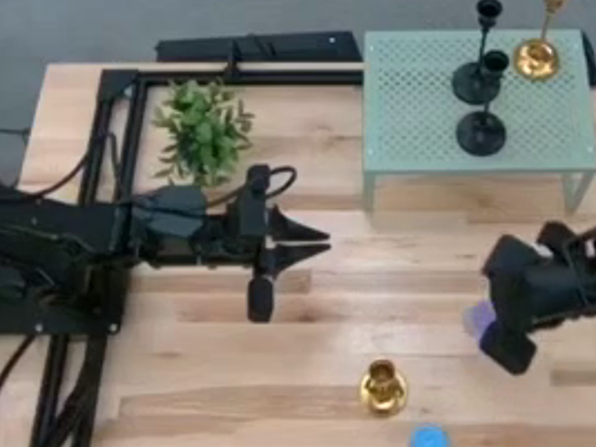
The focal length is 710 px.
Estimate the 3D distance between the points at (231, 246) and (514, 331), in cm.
32.9
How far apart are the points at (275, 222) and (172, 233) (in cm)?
12.6
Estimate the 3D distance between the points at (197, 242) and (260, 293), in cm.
9.5
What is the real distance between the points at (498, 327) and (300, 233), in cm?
25.4
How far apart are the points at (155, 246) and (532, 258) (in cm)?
41.4
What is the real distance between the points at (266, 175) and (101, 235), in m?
0.196
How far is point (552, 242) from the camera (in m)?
0.851
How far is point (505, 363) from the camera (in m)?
0.797
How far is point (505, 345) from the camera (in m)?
0.789
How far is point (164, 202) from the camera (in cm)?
74.5
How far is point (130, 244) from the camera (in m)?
0.779
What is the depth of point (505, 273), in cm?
71.8
